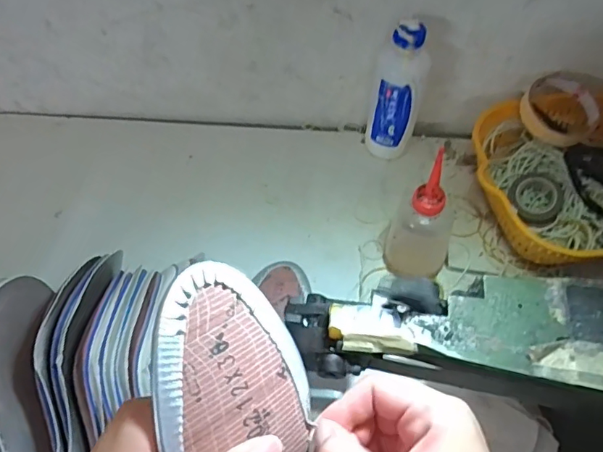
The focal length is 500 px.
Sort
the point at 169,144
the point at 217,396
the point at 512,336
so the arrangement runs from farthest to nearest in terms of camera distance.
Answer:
the point at 169,144 > the point at 512,336 > the point at 217,396

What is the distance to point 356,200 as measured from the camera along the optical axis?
596 mm

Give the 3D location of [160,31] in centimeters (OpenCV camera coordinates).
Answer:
(-15.3, -21.1, 53.8)

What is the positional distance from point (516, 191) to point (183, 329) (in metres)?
0.422

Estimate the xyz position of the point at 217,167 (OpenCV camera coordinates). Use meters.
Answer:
(-0.105, -0.074, 0.626)

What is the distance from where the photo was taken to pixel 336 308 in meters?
0.335

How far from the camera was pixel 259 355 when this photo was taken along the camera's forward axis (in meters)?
0.243

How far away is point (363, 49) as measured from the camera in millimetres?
541

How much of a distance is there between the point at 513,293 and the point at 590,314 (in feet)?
0.159

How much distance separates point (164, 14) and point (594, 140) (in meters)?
0.505

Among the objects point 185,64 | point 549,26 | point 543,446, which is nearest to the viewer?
point 543,446

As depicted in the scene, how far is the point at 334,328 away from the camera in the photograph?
32.8cm

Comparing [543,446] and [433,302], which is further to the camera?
[543,446]

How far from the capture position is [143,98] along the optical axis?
640 millimetres

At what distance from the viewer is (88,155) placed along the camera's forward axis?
0.618 meters

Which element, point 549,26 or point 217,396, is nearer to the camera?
point 217,396

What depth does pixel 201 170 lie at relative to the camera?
2.042 feet

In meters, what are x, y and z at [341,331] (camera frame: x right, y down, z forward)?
(0.026, 0.069, 0.327)

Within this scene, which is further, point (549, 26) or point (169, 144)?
point (169, 144)

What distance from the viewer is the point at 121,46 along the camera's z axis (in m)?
0.560

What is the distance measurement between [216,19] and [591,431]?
0.529 m

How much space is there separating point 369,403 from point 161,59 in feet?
1.533

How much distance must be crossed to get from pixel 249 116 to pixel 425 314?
0.406 meters
